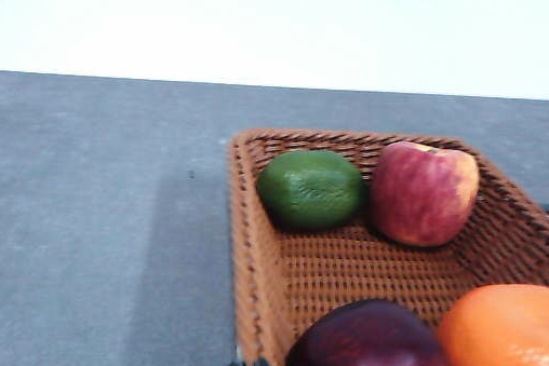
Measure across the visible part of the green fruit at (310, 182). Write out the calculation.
True size ≈ 5.6 cm
Edge pixels: (309, 151), (313, 230)
Size in pixels = √((313 - 309)² + (230 - 151)²) = 79 px
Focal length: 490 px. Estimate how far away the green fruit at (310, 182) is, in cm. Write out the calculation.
Depth = focal length × true size / size in pixels = 490 × 5.6 / 79 = 34.7 cm
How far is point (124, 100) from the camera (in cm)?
60.7
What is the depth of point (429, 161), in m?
0.321
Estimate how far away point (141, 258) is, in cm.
34.6
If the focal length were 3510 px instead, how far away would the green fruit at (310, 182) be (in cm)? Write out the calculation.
Depth = focal length × true size / size in pixels = 3510 × 5.6 / 79 = 248.8 cm
